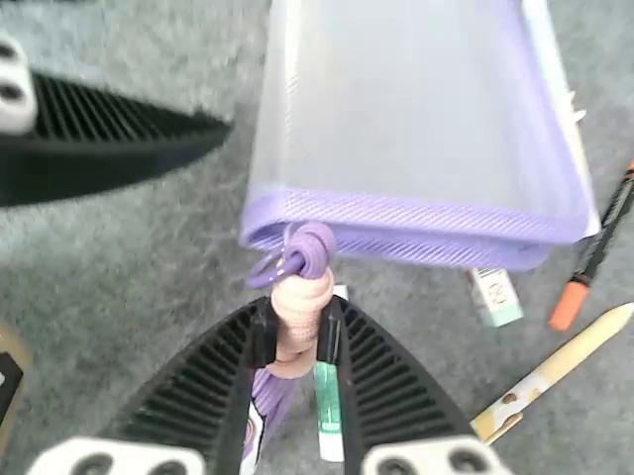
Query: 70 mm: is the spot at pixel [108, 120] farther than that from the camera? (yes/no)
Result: Yes.
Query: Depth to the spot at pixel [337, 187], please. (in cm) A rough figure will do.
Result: 24 cm.
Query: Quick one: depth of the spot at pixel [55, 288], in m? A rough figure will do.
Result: 0.22 m.
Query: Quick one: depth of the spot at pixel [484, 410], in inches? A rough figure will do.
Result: 9 in.
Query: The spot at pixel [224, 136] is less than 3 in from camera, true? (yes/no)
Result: No.
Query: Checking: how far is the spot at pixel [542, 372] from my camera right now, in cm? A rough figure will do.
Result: 23 cm.
